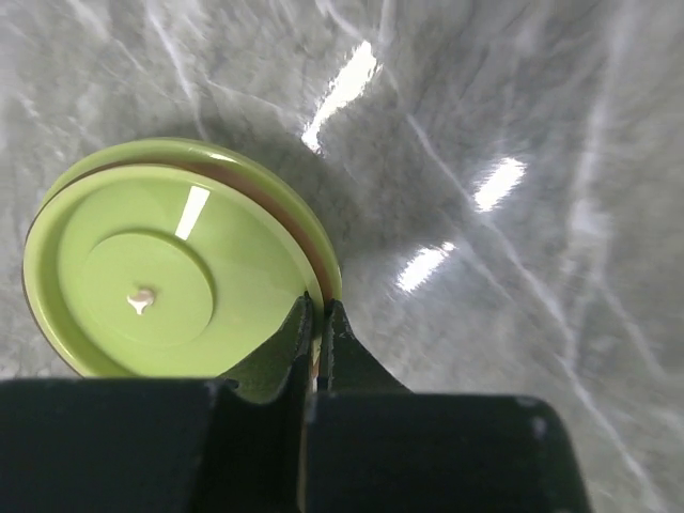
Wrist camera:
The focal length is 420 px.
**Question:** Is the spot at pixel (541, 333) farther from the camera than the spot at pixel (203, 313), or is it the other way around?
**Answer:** The more distant is the spot at pixel (541, 333).

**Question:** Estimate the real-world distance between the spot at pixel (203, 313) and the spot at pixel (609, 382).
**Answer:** Straight line: 170 mm.

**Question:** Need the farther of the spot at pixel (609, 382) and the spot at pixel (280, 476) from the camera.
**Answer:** My answer is the spot at pixel (609, 382).

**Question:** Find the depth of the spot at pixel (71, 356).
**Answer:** About 152 mm from the camera.

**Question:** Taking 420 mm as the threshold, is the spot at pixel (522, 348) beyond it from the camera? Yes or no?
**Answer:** no

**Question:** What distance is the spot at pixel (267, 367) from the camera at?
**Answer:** I'd estimate 86 mm.

